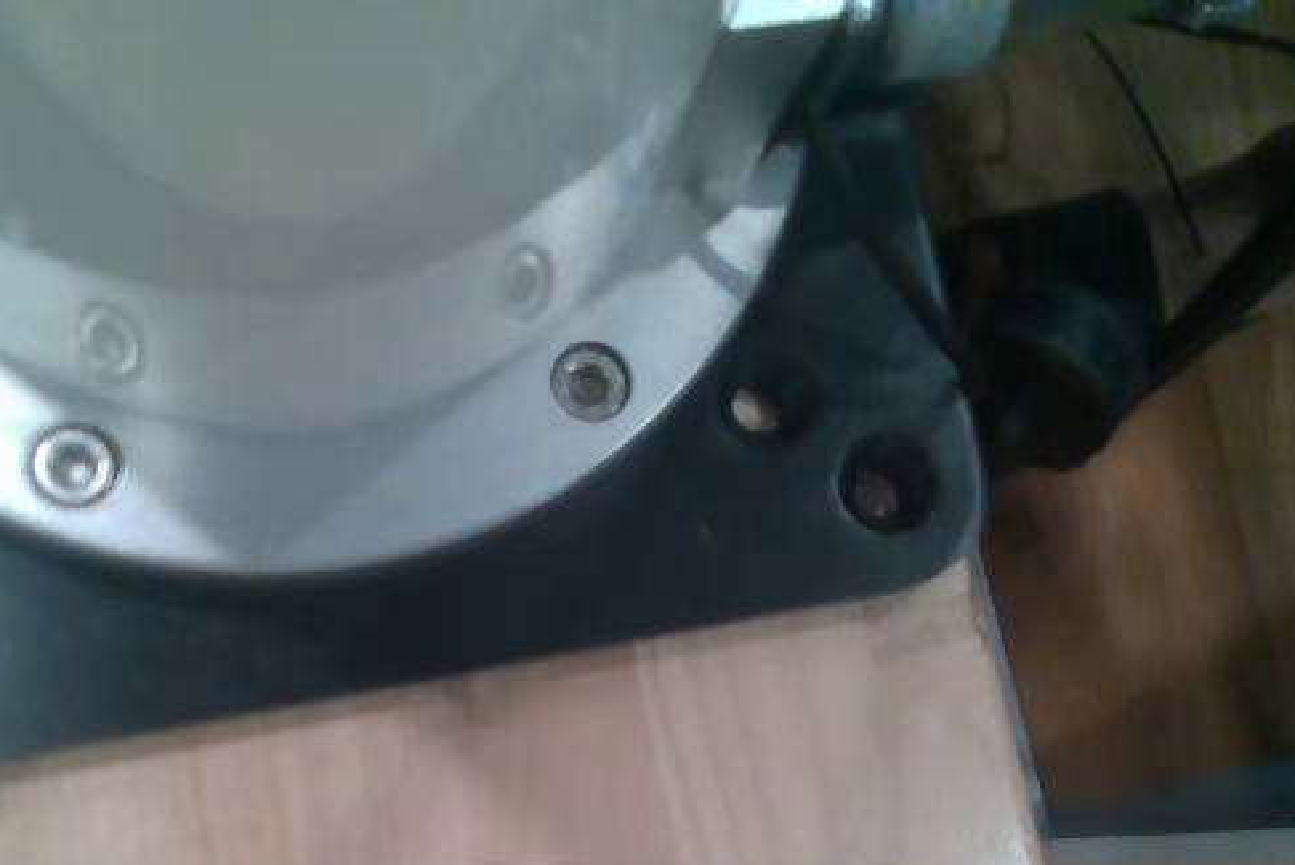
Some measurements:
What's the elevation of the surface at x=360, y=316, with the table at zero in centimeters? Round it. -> About 4 cm
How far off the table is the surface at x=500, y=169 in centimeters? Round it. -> About 5 cm
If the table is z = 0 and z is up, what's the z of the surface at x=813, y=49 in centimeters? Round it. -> About 3 cm
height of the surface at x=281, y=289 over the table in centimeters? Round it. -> About 4 cm
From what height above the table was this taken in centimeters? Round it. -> About 18 cm
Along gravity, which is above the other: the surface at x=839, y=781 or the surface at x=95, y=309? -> The surface at x=95, y=309
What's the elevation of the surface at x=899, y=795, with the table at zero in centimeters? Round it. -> About 0 cm
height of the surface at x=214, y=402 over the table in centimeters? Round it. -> About 2 cm
